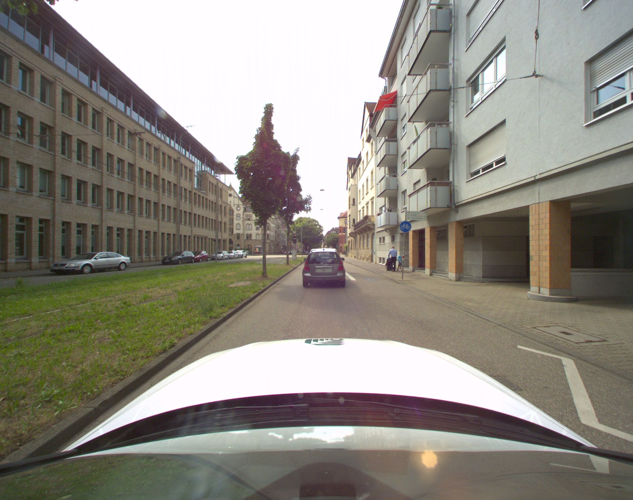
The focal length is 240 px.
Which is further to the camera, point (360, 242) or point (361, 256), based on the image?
point (360, 242)

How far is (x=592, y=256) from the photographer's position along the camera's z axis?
11.2 m

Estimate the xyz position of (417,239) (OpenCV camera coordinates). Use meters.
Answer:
(6.64, -0.64, 16.27)

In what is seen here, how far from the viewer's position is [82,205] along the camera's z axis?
64.5ft

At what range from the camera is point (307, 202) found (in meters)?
20.4

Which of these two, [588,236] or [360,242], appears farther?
[360,242]

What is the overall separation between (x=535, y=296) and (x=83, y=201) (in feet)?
98.3

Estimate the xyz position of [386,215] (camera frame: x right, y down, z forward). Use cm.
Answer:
(534, -260, 1913)

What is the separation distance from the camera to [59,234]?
17867 millimetres

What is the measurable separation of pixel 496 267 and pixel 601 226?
5.37 m

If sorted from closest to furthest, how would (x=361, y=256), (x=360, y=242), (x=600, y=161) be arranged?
1. (x=600, y=161)
2. (x=361, y=256)
3. (x=360, y=242)

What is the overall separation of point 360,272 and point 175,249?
2788 centimetres

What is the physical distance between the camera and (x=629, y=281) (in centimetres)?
667

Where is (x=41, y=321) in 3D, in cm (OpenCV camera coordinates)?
(-570, 147, 484)

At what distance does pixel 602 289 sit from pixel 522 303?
245 cm

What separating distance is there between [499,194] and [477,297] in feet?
12.7

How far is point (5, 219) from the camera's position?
49.5 ft

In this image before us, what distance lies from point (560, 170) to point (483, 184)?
121 inches

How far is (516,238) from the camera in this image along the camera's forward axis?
11.2 m

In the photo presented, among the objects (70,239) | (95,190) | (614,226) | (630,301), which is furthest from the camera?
(95,190)

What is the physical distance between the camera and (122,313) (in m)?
5.41

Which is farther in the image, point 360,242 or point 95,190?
point 360,242

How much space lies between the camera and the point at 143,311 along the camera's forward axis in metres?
5.58
